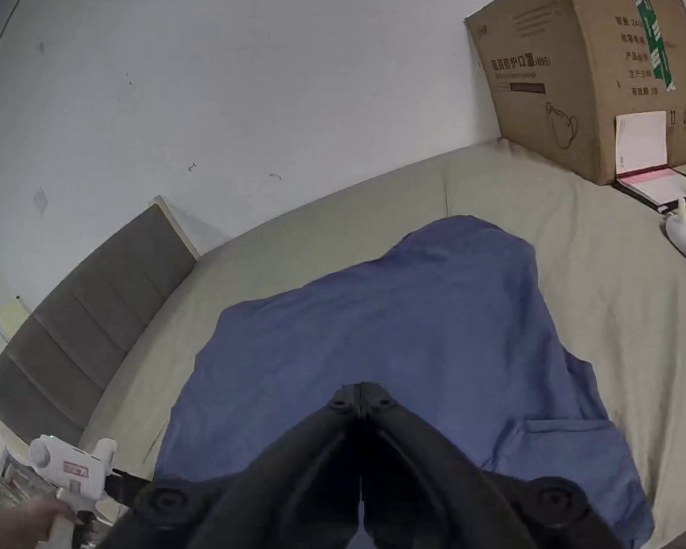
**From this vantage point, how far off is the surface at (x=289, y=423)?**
The camera is 32.6 cm from the surface at (x=289, y=423).

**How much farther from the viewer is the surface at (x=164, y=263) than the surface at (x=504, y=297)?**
75.1 cm farther.

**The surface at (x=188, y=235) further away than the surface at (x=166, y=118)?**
yes

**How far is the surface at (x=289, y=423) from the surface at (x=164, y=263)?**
Around 108.6 cm, point to point.

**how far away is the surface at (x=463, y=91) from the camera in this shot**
Roughly 83.8 cm from the viewpoint.

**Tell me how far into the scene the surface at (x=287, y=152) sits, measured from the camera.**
I'd say 103.3 cm.

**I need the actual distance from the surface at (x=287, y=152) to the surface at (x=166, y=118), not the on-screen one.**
About 59.4 cm.

